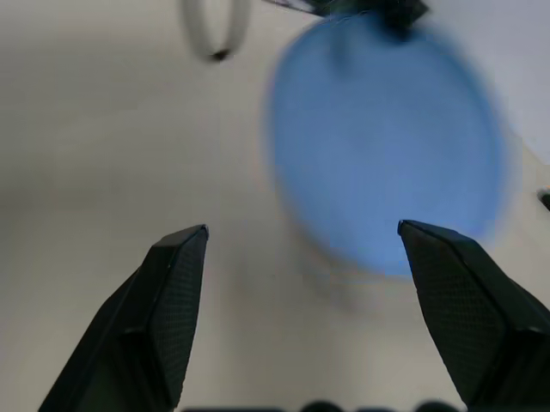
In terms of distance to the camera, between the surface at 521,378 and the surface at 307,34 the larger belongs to the surface at 307,34.
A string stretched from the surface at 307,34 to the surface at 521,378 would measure 214 mm.
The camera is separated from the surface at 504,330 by 61 mm.
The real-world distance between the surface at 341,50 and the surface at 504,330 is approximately 207 mm.
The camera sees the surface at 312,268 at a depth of 237 mm.
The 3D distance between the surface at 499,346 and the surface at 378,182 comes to 175 mm.
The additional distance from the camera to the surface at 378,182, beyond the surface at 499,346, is 167 mm.
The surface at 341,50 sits 225 mm from the camera.
